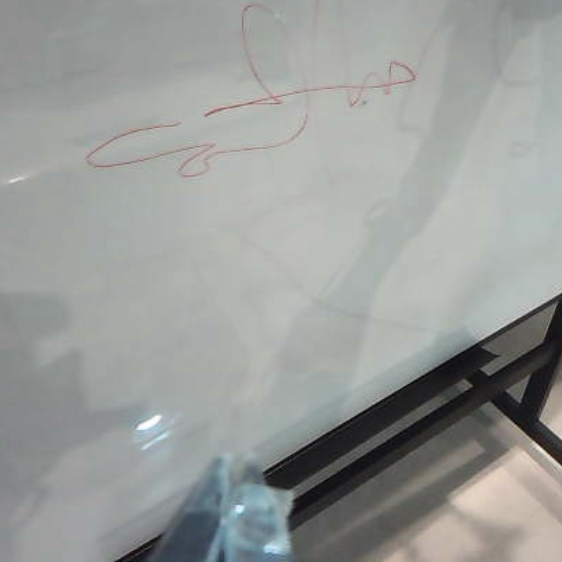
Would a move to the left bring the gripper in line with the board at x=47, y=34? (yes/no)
Yes
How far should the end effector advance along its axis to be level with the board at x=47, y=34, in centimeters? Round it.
Roughly 32 cm.
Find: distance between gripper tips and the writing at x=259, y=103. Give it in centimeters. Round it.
The writing at x=259, y=103 is 42 cm away.
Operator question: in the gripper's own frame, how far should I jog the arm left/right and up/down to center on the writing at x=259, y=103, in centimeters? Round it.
Go 2 cm left and 7 cm down.
